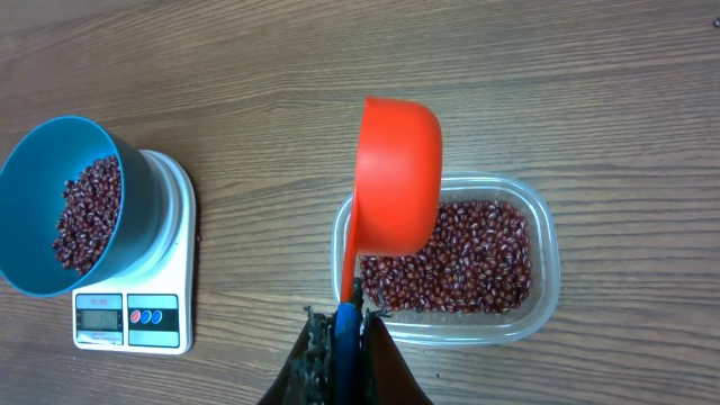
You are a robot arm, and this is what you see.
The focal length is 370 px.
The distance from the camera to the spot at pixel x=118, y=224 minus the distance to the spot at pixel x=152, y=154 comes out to -10.3 cm.
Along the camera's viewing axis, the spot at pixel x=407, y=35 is 37.6 cm out.
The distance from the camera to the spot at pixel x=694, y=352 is 27.0 cm.
